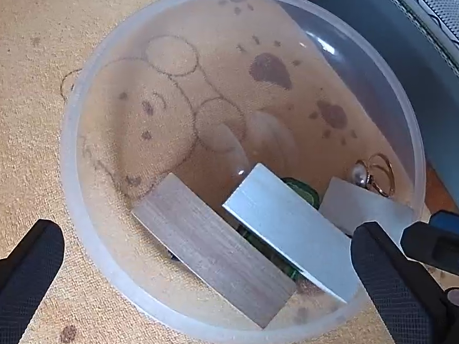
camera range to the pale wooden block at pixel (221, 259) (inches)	6.2
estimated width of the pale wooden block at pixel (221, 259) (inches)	1.1
